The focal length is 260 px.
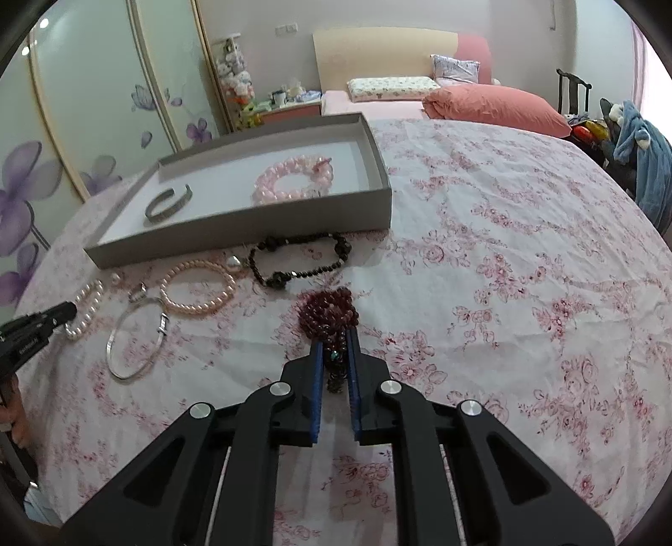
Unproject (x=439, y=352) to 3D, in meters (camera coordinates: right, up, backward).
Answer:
(0.053, -0.041, -0.123)

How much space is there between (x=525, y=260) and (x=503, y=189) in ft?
0.315

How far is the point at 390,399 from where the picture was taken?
7.1cm

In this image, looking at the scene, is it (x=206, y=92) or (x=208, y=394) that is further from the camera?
(x=206, y=92)

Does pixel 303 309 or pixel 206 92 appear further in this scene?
pixel 206 92

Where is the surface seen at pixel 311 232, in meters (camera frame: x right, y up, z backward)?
(-0.017, 0.029, -0.185)

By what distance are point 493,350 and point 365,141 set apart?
0.250m

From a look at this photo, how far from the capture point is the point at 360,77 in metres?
1.646

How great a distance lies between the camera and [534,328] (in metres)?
0.119

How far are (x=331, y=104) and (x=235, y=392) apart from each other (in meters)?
1.815

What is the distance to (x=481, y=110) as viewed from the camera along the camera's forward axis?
2.703ft

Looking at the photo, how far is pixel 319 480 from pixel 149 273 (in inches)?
8.45

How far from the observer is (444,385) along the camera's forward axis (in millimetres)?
111

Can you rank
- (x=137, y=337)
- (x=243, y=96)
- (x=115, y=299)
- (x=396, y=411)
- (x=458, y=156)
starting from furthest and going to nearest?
(x=243, y=96) > (x=458, y=156) > (x=115, y=299) > (x=137, y=337) > (x=396, y=411)

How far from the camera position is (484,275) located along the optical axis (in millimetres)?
149

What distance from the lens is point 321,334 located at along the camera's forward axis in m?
0.126

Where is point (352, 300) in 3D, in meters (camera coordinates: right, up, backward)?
(0.010, -0.016, -0.151)

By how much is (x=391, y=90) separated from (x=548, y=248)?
1.740m

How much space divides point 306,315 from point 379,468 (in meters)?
0.086

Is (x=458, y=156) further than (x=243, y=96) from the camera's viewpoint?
No

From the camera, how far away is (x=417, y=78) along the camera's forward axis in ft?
4.972

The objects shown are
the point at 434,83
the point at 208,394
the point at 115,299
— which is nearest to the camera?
the point at 208,394

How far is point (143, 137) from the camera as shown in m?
0.996
